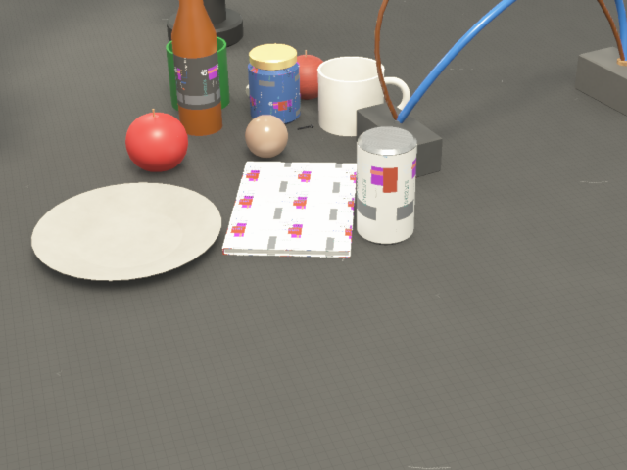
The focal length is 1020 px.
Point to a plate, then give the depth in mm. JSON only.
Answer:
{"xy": [126, 231], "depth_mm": 1196}

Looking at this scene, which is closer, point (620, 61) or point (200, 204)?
point (200, 204)

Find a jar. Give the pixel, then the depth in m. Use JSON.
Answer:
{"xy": [274, 82], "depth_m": 1.400}

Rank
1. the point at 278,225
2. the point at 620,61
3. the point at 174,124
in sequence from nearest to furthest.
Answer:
the point at 278,225
the point at 174,124
the point at 620,61

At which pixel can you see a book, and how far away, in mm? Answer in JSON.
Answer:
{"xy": [293, 210], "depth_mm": 1221}

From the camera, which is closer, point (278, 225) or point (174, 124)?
point (278, 225)

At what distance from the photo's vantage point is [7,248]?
1.177 m

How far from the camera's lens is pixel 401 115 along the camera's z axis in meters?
1.315

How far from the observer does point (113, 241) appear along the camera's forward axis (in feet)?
3.863

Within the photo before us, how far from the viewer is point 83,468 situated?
871 millimetres

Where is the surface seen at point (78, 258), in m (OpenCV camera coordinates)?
(-0.263, 0.027, 1.143)

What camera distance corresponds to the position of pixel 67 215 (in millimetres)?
1211

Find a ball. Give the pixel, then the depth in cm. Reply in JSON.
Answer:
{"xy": [266, 136], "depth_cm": 132.1}

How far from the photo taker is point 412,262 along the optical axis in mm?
1134

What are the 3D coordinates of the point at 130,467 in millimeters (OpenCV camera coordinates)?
(-156, 199, 871)

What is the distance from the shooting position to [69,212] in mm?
1216

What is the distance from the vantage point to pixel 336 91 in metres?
1.380

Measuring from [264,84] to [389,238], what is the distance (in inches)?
14.16

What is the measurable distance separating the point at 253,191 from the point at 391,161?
0.737 feet

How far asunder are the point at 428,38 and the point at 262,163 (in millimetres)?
532

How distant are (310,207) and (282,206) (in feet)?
0.109
